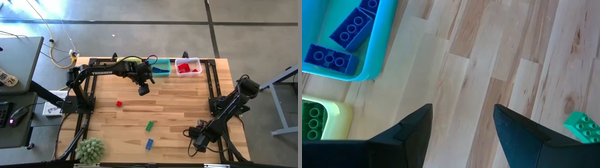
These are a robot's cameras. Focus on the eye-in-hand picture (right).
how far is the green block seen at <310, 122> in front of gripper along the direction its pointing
89 millimetres.

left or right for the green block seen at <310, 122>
Left.

